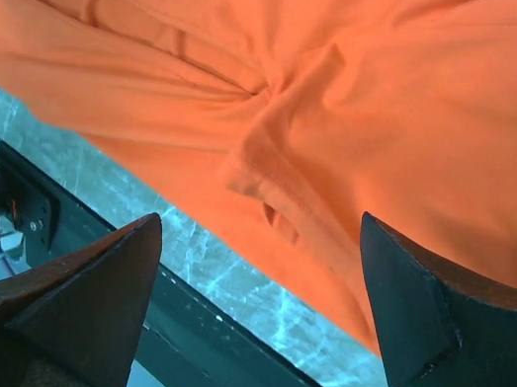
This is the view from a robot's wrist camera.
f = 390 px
Along the approach vector, what's the offset from the TCP to the orange cloth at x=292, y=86? Measure in inches. A rough figure will do. Just the number.
=> 3
